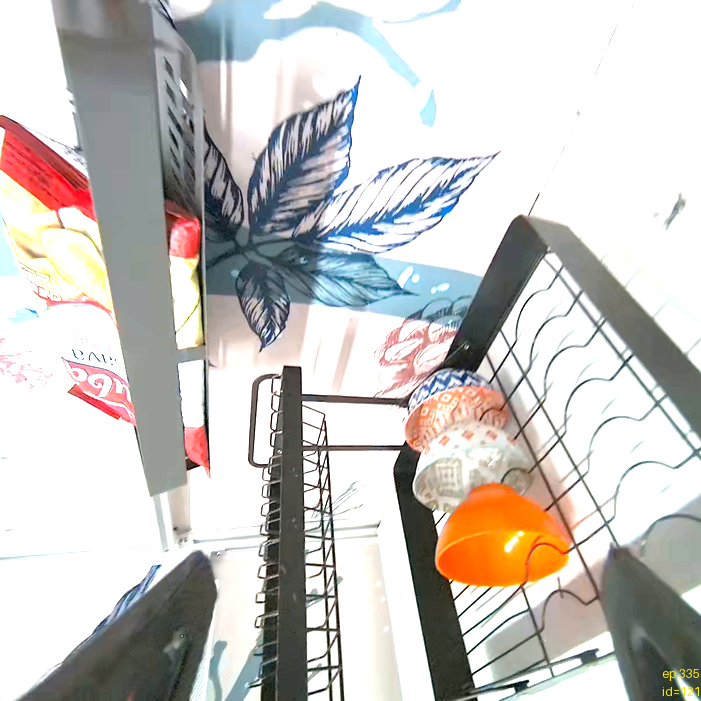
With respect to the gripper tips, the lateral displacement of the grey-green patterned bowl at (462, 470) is 5.9 centimetres right.
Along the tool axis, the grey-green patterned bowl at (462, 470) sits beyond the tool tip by 24.4 centimetres.
